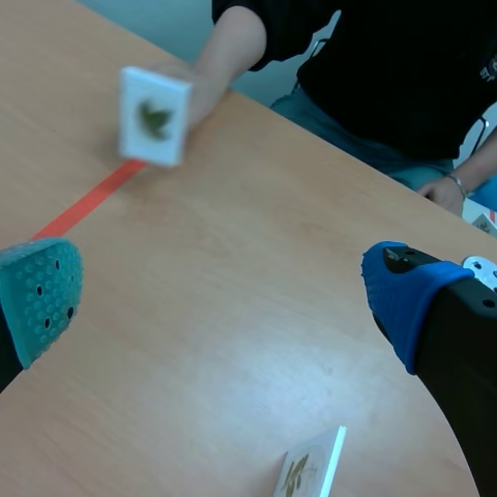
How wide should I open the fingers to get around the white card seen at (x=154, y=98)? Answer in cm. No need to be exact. 7 cm.
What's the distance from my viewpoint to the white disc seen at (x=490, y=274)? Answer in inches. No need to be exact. 23 in.
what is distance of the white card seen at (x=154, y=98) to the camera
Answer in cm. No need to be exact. 41 cm.
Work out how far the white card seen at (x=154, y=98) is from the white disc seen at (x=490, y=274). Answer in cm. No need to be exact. 51 cm.
